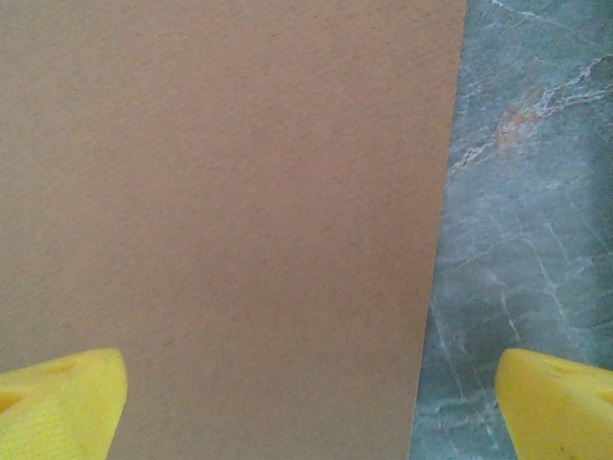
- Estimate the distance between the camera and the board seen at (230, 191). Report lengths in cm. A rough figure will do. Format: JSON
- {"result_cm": 13}
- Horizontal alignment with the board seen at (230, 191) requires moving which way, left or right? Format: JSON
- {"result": "left"}
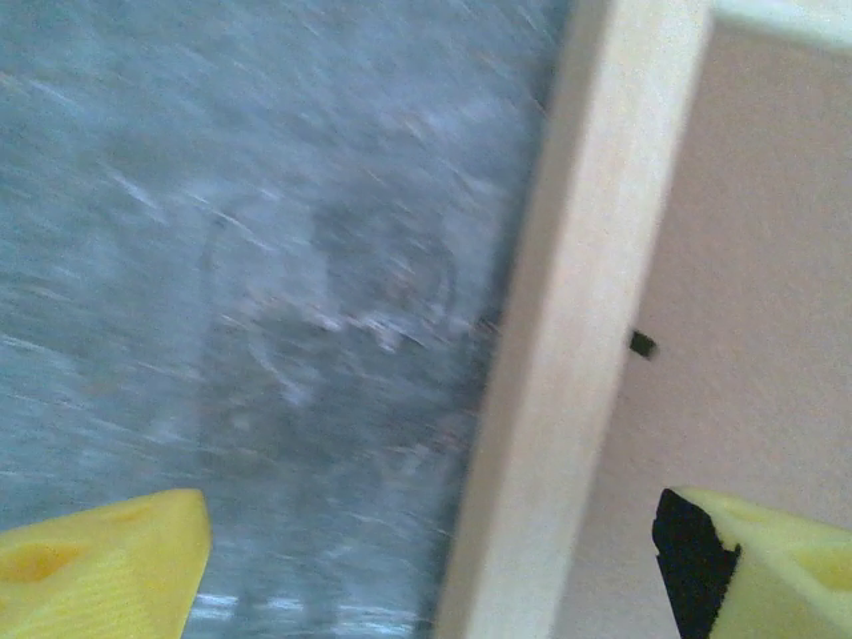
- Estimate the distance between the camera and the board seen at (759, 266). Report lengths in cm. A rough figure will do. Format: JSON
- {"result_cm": 13}
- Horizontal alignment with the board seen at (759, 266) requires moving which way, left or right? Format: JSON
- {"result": "right"}
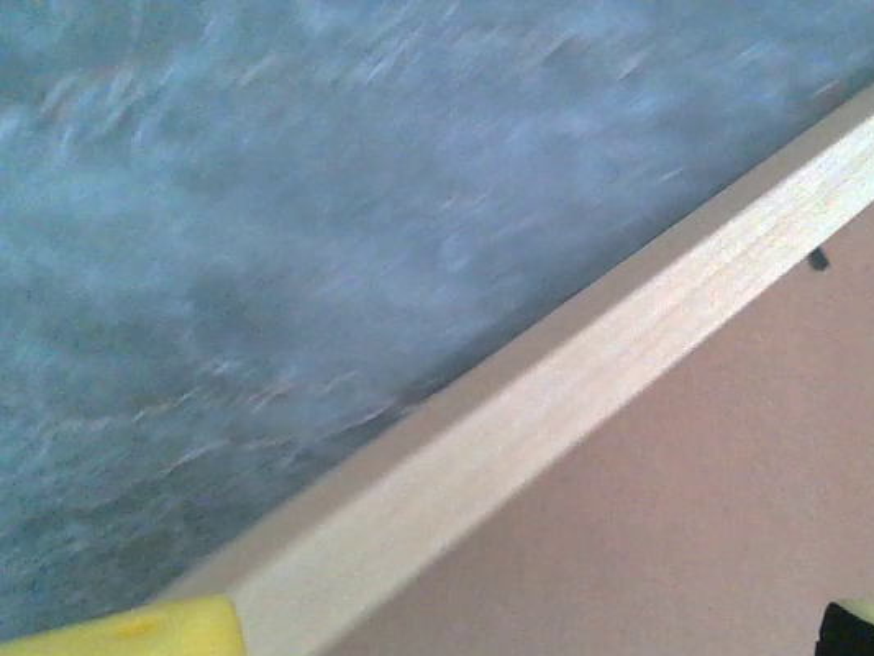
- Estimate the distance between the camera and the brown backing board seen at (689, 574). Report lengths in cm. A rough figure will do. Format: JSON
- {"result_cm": 18}
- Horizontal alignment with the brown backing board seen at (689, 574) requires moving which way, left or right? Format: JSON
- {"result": "right"}
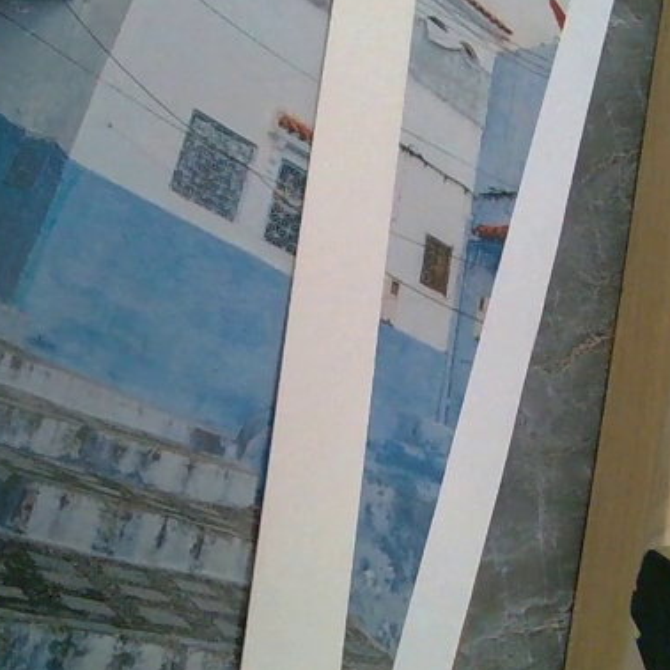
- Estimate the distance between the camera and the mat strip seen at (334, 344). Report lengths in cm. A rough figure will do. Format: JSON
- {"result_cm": 17}
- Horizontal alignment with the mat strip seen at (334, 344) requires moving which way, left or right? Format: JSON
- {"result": "right"}
